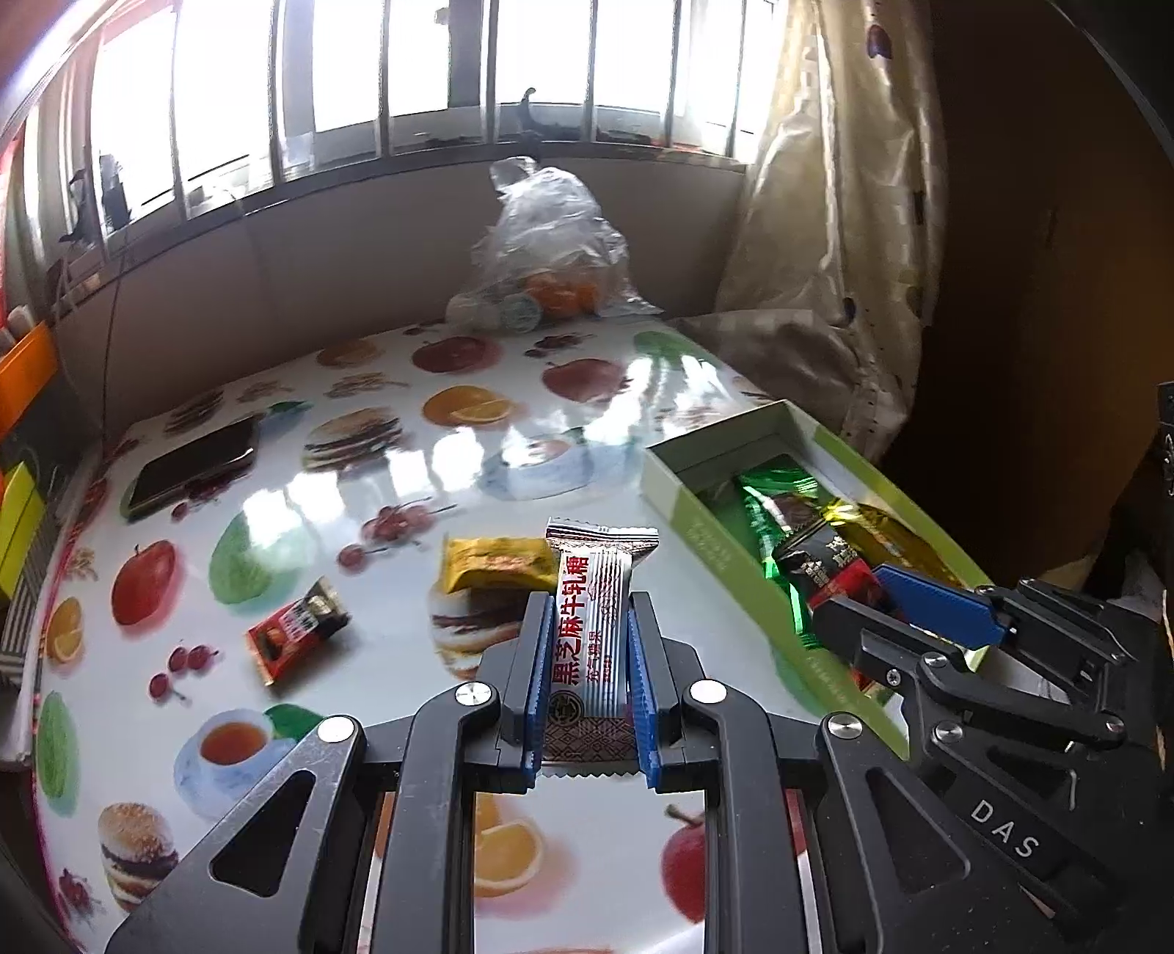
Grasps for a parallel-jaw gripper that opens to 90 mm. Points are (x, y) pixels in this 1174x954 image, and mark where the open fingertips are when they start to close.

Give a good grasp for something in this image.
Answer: [[248, 678], [347, 582]]

